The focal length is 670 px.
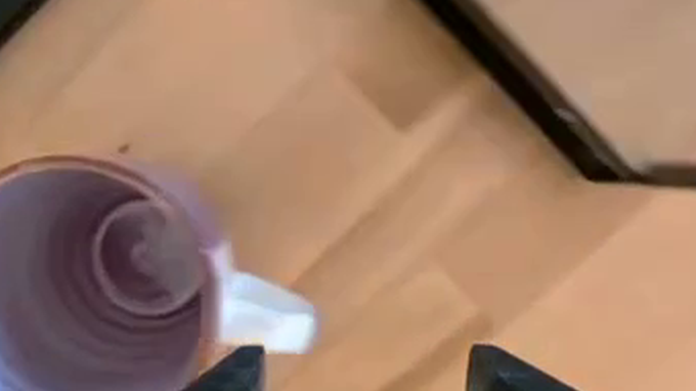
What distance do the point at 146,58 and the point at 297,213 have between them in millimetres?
91

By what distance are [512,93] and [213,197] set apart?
5.29 inches

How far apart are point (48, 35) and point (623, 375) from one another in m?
0.29

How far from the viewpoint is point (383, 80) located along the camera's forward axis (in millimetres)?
287

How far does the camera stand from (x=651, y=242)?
297 mm

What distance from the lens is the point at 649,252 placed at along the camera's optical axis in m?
0.30

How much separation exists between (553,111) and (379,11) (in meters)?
0.08

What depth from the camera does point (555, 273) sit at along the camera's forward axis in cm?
29.5

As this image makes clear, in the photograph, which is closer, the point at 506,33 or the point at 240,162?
the point at 506,33

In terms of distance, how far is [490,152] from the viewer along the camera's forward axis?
0.29 metres

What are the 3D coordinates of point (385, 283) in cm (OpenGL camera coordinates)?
(1.6, -3.9, -29.0)

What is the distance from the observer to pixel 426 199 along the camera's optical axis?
29.0 cm

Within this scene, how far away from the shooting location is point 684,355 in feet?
0.99

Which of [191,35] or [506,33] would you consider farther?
[191,35]

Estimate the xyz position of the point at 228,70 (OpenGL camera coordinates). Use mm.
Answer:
(-51, 52, -282)

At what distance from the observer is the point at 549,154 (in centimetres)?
29.3

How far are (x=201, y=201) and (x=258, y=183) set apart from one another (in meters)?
0.03

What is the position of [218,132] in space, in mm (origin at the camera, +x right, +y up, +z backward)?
(-56, 27, -283)

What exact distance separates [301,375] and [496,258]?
0.10 metres

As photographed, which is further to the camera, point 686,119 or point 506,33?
point 686,119

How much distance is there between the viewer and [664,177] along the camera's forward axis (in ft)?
0.78
